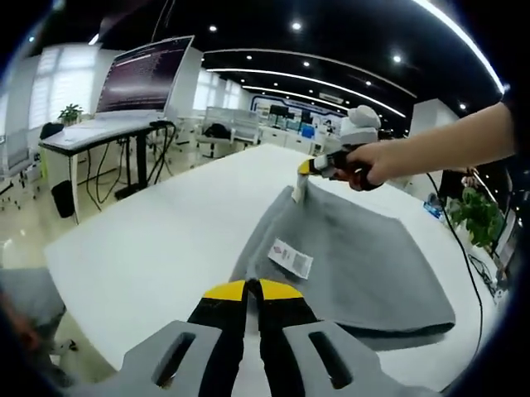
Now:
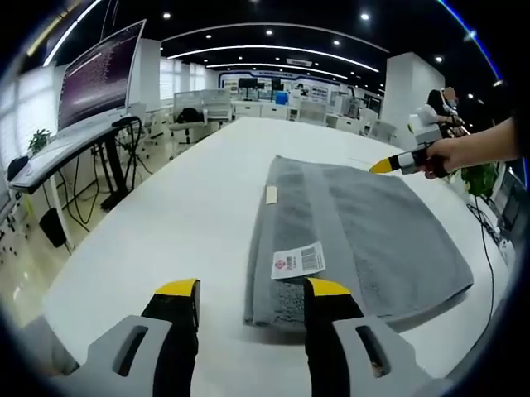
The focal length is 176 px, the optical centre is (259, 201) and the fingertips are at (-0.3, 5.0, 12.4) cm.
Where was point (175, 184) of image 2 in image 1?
[193, 188]
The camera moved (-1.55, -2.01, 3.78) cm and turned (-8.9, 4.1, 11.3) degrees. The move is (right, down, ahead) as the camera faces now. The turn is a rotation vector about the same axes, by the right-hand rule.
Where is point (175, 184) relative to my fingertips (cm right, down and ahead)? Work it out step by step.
In image 1: (193, 188)
Lens distortion: too large to triangulate
Depth by eye ≈ 27.8 cm
Right of the camera ≈ -14.6 cm
Down from the camera ≈ -2.8 cm
Offset = (right, down, depth) - fingertips = (-14.6, -2.8, 27.8) - (-0.3, 5.0, 12.4) = (-14.3, -7.8, 15.4) cm
Would the fingertips close on that exact spot? no
